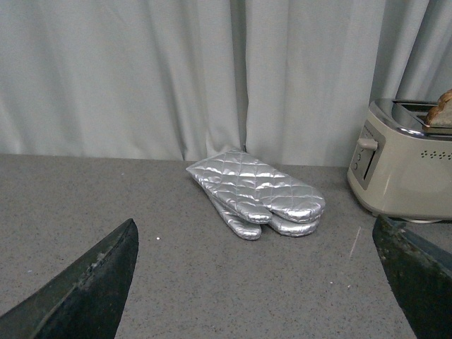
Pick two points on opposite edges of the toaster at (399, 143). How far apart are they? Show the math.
Real size ≈ 22.6 cm
Edges: (399, 100), (399, 217)
Size in pixels = 217 − 100 = 117 px
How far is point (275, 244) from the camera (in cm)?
47.3
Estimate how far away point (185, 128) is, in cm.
65.6
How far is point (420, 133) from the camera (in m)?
0.43
